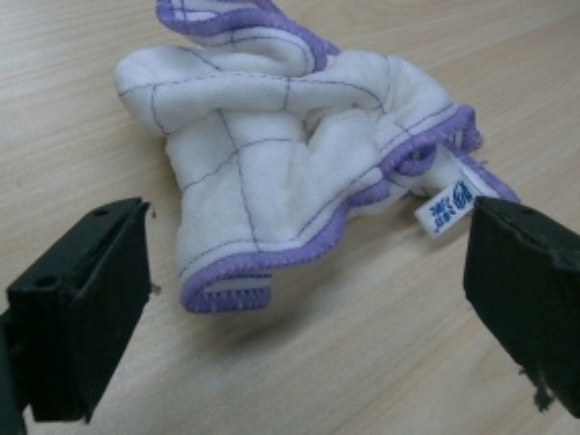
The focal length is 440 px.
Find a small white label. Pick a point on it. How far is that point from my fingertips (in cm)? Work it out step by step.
Where the fingertips would meet: pixel (313, 215), depth ≈ 11.2 cm
Small white label: pixel (450, 205), depth ≈ 16.7 cm
Ahead = object depth − fingertip depth = 16.7 − 11.2 = 5.5 cm
Right of the fingertips ≈ 5.7 cm
Down from the fingertips ≈ 0.0 cm
Straight-line distance = √(ahead² + right² + down²) = √(5.5² + 5.7² + 0.0²) = 7.9 cm
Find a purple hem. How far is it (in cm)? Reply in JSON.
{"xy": [233, 21], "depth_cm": 15.5}
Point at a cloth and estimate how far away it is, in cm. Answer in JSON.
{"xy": [313, 131], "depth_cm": 15.2}
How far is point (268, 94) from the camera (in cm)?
14.5
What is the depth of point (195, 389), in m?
0.125
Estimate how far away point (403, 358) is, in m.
0.140
